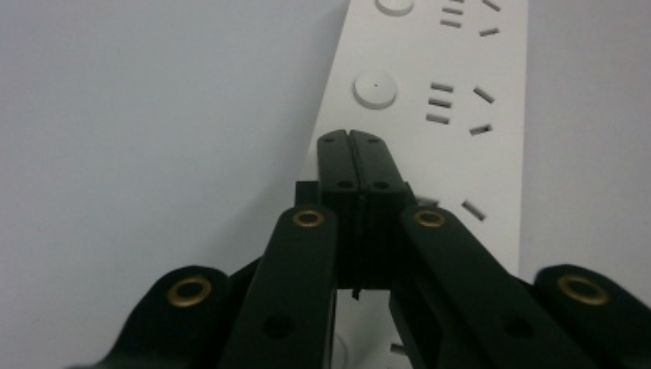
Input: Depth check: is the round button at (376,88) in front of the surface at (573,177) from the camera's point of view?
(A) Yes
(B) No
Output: A
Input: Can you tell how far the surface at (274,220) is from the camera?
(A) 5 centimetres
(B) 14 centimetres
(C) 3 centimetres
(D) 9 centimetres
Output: B
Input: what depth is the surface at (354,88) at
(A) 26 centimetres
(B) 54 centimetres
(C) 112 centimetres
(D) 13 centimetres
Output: D
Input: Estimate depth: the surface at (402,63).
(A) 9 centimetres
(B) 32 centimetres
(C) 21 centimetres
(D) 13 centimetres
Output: D
